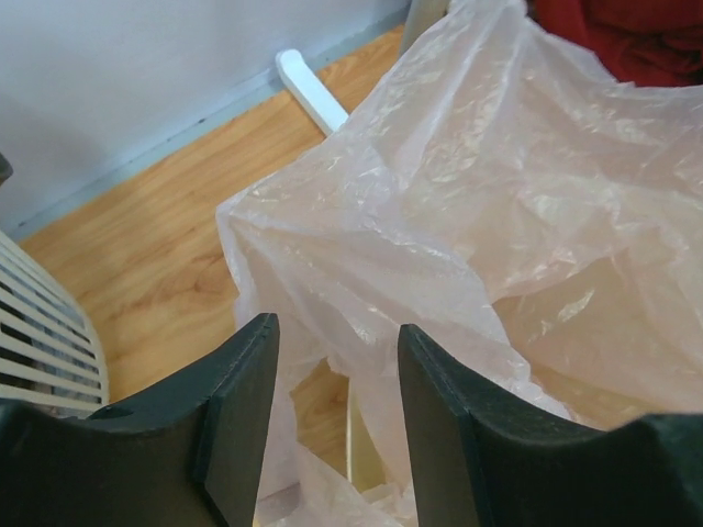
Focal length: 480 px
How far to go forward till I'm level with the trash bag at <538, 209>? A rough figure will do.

Roughly 0.08 meters

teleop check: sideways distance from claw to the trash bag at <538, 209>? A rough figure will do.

Right by 0.09 meters

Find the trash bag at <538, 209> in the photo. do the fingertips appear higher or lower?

Lower

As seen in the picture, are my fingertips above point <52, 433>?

Yes

